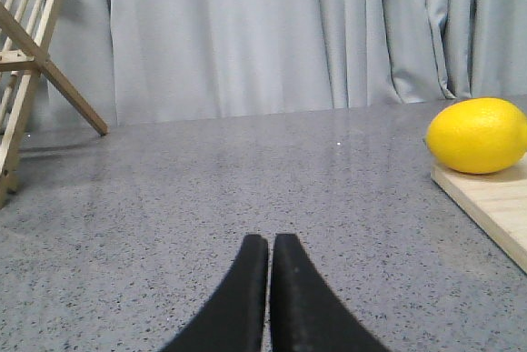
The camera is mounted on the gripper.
1. Distance between end-effector fingertips and the lemon at x=483, y=134?
31.3 cm.
